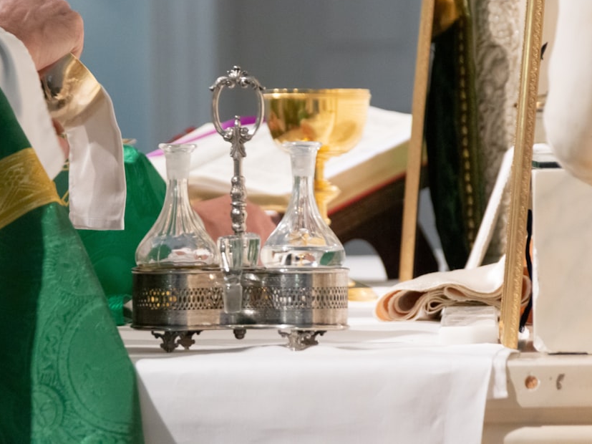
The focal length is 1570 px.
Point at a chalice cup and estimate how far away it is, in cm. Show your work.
Pixel: (318, 126)
Edges: (304, 89), (328, 222)
Apparent span = √((328 - 304)² + (222 - 89)²) = 135 px
Actual span ≈ 15.4 cm
Distance = focal length × actual span / apparent span = 1570 × 15.4 / 135 = 179.1 cm
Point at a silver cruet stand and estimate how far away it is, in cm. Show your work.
Pixel: (258, 285)
Edges: (234, 68), (240, 336)
Apparent span = √((240 - 234)² + (336 - 68)²) = 268 px
Actual span ≈ 21.5 cm
Distance = focal length × actual span / apparent span = 1570 × 21.5 / 268 = 126.0 cm
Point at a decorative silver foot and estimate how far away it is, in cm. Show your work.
Pixel: (175, 339)
Edges: (154, 336), (199, 334)
Apparent span = √((199 - 154)² + (336 - 334)²) = 45 px
Actual span ≈ 3.7 cm
Distance = focal length × actual span / apparent span = 1570 × 3.7 / 45 = 129.1 cm
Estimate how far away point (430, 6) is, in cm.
207.4
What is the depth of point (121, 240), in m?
1.586
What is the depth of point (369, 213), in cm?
231.7
